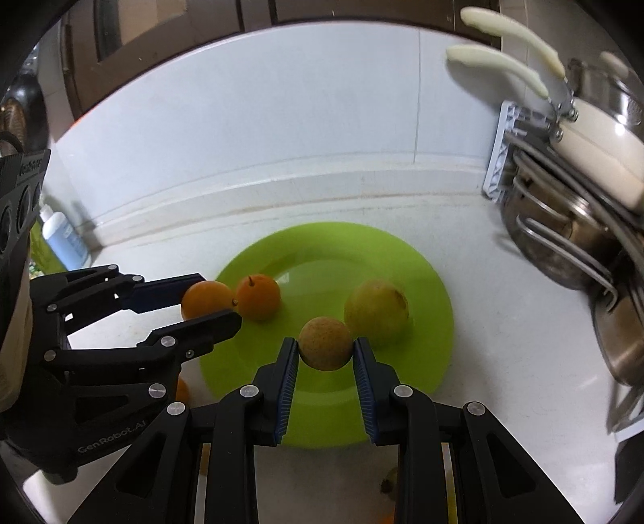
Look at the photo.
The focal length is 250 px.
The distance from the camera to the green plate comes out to 25 cm.
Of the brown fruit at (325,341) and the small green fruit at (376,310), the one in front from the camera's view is the brown fruit.
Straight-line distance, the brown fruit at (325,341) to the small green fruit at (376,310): 6 cm.
